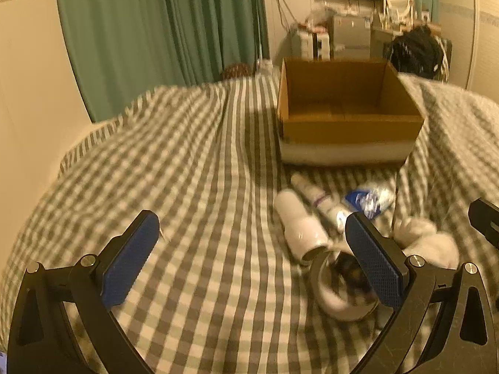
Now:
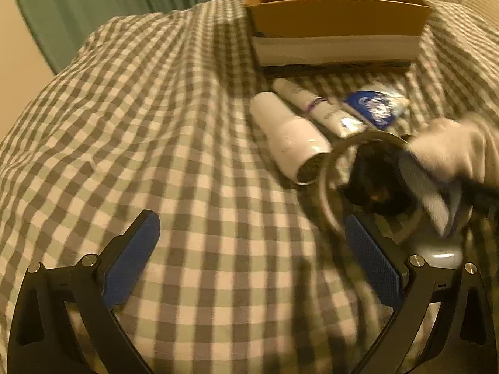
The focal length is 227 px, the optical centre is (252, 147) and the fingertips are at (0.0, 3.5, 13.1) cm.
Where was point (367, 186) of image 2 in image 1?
[349, 267]
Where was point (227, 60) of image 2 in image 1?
[255, 150]
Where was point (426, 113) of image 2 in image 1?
[409, 206]
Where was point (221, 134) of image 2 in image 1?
[251, 218]
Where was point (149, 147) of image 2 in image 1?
[200, 222]
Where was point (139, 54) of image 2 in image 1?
[186, 137]
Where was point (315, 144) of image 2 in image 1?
[317, 238]
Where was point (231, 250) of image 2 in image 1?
[254, 297]
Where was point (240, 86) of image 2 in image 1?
[265, 176]
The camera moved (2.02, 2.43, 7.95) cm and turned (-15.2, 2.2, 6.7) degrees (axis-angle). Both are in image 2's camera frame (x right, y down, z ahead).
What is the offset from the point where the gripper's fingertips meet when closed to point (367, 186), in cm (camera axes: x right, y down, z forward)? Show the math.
In image 1: (349, 267)
Lens distortion: too large to triangulate
Depth by eye: about 15.1 cm
Right of the camera: about 8.5 cm
Down from the camera: about 2.8 cm
From the fingertips = (right, down, depth) - fingertips = (8.5, 2.8, 15.1) - (0.0, 3.5, 13.1) = (8.5, -0.7, 2.0) cm
Between the fingers? no
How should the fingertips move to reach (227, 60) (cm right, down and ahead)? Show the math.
In image 1: (255, 150)
Lens distortion: too large to triangulate
Depth by eye: about 28.7 cm
Right of the camera: about -3.4 cm
Down from the camera: about -11.8 cm
From the fingertips = (right, down, depth) - fingertips = (-3.4, -11.8, 28.7) - (0.0, 3.5, 13.1) = (-3.4, -15.3, 15.6) cm
Between the fingers? no
